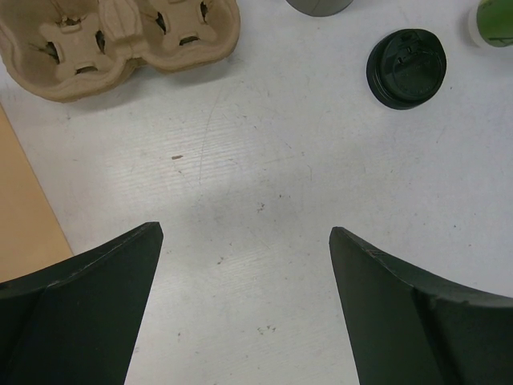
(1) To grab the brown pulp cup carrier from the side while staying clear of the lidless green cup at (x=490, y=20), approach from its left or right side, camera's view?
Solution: Left
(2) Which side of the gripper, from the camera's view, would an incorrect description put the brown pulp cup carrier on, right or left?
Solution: Right
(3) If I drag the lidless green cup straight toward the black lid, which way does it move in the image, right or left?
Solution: Left
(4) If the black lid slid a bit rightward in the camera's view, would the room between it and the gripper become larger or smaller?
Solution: Larger
